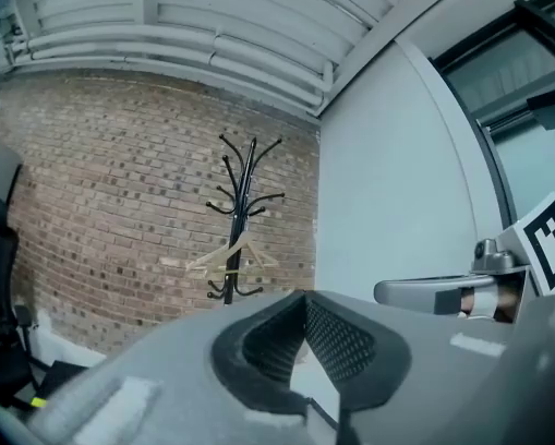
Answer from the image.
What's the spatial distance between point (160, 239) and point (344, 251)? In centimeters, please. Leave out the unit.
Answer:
111.4
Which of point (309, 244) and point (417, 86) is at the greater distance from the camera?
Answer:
point (309, 244)
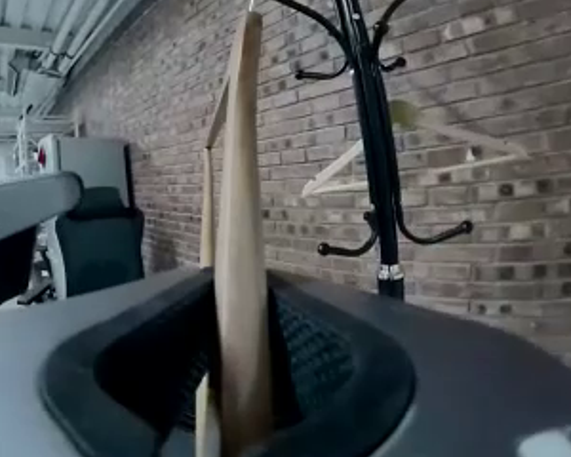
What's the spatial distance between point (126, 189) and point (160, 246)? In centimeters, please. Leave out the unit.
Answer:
51.1
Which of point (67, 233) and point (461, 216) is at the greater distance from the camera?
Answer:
point (67, 233)
